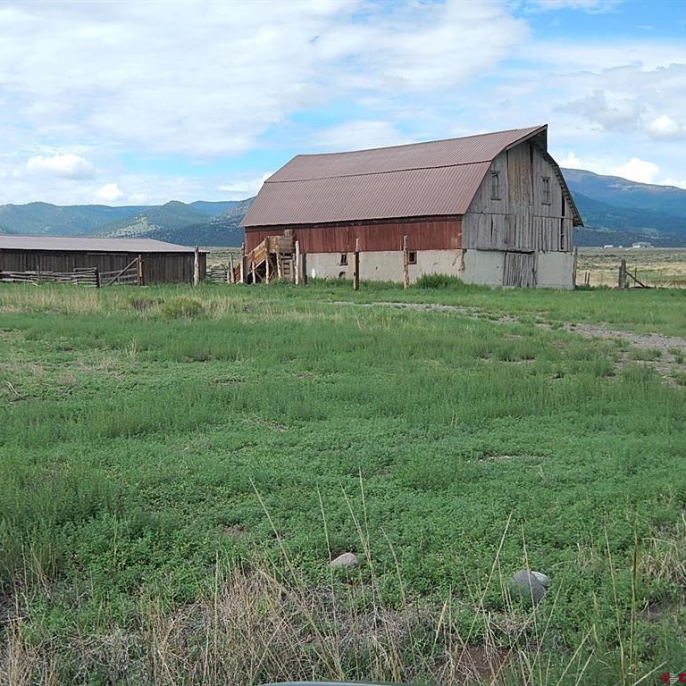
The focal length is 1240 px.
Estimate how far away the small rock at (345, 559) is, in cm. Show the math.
Edges: (329, 564), (358, 559)
Actual size ≈ 17.5 cm
Size in the image = √((358 - 329)² + (564 - 559)²) = 29 px
Depth = focal length × actual size / size in the image = 1240 × 17.5 / 29 = 748.3 cm
